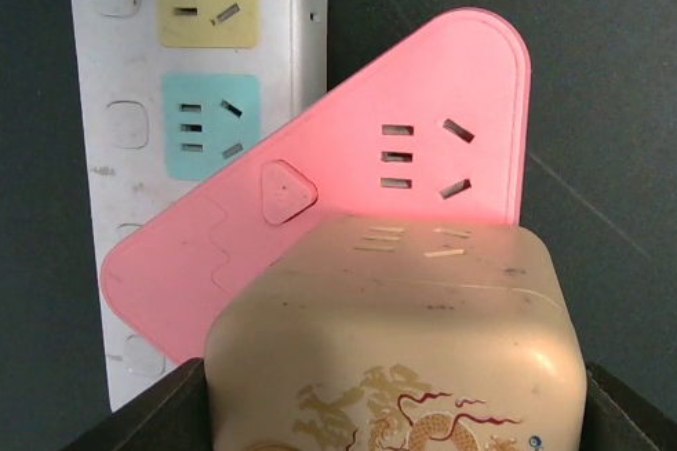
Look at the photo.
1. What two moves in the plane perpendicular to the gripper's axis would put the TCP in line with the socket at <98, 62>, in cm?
It's 9.5 centimetres left and 3.8 centimetres up.
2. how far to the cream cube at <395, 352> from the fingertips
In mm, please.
Close to 24 millimetres.
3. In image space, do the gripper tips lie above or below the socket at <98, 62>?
In the photo, the gripper tips are below the socket at <98, 62>.
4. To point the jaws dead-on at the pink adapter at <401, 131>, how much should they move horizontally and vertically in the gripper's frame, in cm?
Go 0.2 centimetres right and 3.1 centimetres up.
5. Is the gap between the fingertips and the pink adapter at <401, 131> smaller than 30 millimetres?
Nope
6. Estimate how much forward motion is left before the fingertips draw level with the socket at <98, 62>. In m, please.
Estimated 0.101 metres.
